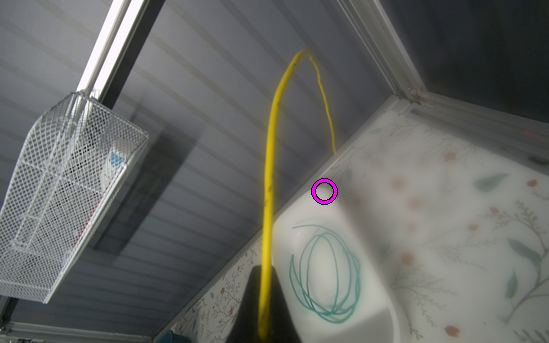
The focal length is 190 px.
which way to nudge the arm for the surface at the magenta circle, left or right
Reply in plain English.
Right, that's it.

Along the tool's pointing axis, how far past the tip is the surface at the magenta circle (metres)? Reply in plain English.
0.230 m from the fingertips.

